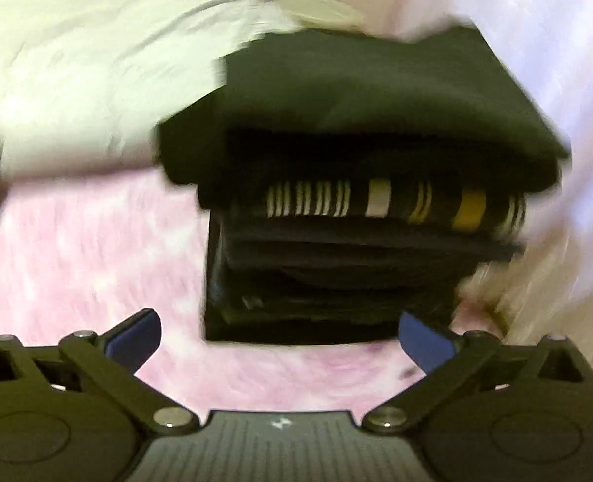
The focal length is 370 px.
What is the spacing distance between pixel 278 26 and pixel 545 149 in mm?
974

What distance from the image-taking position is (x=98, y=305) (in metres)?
0.50

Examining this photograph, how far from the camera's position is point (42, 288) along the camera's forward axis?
48.5cm

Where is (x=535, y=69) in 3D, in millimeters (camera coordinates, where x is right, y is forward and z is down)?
(744, 868, -518)

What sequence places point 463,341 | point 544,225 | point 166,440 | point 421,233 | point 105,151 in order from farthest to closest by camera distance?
1. point 544,225
2. point 105,151
3. point 421,233
4. point 463,341
5. point 166,440

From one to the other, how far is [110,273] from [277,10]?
1.06 metres

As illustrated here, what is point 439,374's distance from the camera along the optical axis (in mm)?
76

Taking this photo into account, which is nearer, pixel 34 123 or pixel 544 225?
pixel 34 123

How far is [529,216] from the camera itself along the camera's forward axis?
94.5 centimetres

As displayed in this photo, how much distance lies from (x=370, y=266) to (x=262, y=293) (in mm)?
138

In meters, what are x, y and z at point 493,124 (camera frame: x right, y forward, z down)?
(0.174, 0.281, -0.101)

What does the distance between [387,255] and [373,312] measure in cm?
12.6

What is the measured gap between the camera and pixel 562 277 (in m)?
0.95

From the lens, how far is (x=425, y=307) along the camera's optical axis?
50.0 cm

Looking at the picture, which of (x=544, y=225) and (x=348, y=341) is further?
(x=544, y=225)

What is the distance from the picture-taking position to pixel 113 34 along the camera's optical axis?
0.83 metres

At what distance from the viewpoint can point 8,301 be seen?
0.45 meters

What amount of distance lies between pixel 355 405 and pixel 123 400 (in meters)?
0.47

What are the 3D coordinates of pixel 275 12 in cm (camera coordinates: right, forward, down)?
(-6.5, 109.1, -78.1)

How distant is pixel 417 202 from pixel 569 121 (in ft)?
2.76

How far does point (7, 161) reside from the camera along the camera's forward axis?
529mm

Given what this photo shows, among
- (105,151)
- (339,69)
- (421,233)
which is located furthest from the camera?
(105,151)
